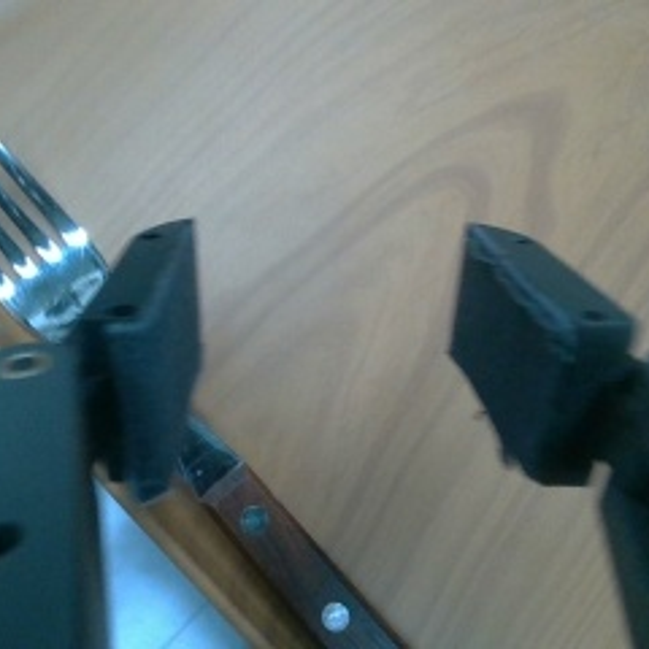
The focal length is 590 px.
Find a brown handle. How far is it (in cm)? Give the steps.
Location: (323, 598)
Endpoints: (278, 590), (324, 551)
Size in pixels = sqrt((324 - 278)^2 + (590 - 551)^2) = 60 px
True size ≈ 1.2 cm
Distance = focal length * true size / size in pixels = 590 * 1.2 / 60 = 11.8 cm
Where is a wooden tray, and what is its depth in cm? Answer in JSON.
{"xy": [634, 128], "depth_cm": 16.7}
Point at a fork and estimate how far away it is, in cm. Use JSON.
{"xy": [44, 285], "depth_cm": 13.4}
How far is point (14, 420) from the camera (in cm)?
6.7
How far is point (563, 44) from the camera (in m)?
0.168
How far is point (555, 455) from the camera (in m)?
0.085
